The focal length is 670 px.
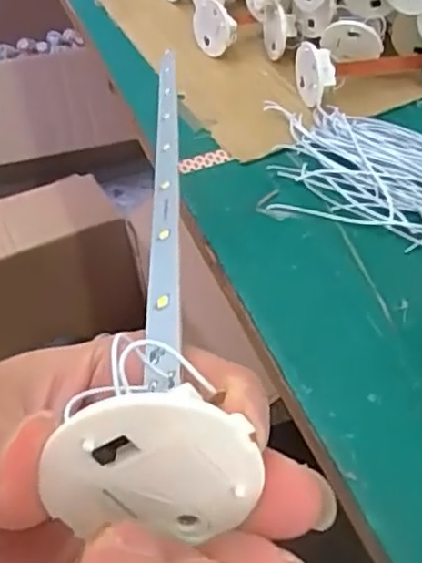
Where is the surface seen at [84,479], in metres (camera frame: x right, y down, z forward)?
(-0.021, 0.034, 0.119)

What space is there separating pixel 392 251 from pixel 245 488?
0.769ft

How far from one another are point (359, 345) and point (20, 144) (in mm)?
1300

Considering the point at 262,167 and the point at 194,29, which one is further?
the point at 194,29

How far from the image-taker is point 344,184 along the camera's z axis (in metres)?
0.366

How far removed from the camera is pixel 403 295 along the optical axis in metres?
0.312

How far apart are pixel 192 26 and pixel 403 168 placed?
0.216 m

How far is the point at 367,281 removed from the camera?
1.042 feet

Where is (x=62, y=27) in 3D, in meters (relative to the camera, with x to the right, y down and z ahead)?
(-0.404, -0.688, 1.806)

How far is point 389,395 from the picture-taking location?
0.280m

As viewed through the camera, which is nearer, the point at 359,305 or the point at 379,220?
the point at 359,305

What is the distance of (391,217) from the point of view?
346 millimetres

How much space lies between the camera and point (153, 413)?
0.111 m

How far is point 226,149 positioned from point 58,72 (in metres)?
1.095

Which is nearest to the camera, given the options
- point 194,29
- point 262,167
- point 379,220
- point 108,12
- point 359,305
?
point 359,305

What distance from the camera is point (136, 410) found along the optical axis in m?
0.110

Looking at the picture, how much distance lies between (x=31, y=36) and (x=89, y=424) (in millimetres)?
1916

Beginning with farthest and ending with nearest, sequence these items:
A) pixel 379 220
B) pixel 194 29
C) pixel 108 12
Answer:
pixel 108 12, pixel 194 29, pixel 379 220

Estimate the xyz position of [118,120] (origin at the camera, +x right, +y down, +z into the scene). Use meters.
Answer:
(-0.192, -0.336, 1.395)

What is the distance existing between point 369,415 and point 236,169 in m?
0.172

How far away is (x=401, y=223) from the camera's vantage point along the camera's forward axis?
1.115 ft

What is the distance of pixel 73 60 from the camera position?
4.476 feet

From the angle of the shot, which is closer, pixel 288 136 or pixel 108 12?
pixel 288 136
